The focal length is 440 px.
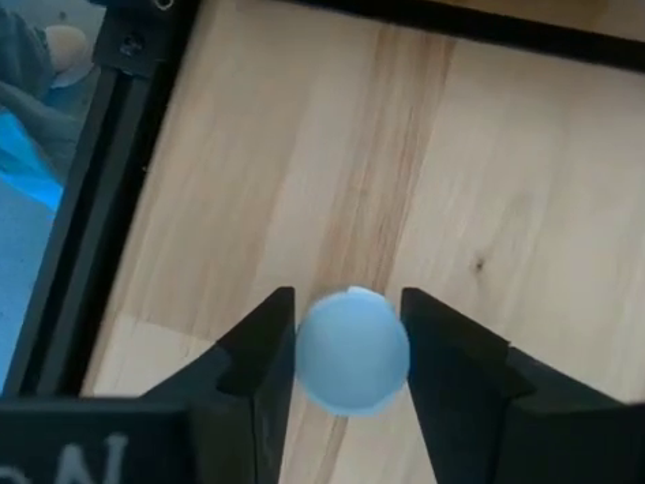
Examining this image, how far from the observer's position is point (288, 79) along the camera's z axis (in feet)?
0.535

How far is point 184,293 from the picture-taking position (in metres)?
0.160

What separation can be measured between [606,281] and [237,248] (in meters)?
0.132

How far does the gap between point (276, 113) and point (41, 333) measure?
117 millimetres

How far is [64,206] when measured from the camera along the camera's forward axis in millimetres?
157

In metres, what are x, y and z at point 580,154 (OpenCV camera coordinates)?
(0.092, -0.031, 0.159)

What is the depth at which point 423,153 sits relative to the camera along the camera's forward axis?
0.161m

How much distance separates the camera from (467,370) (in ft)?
0.239

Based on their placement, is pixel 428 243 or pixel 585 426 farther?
pixel 428 243

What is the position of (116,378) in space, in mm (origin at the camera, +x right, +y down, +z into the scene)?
(-76, 50, 159)

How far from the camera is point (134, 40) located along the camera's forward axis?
15.2 centimetres

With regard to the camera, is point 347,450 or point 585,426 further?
point 347,450

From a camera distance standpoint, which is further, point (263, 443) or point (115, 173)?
point (115, 173)

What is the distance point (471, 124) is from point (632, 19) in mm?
64

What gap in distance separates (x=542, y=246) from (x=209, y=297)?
12.1 cm

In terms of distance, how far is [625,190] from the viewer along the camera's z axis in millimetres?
159

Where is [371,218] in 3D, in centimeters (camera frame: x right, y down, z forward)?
(1.8, -0.8, 16.0)

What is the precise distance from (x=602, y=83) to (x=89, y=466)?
0.623ft

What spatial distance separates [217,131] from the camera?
0.163m

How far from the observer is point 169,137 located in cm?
16.3

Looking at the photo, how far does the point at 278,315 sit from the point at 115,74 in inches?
4.81
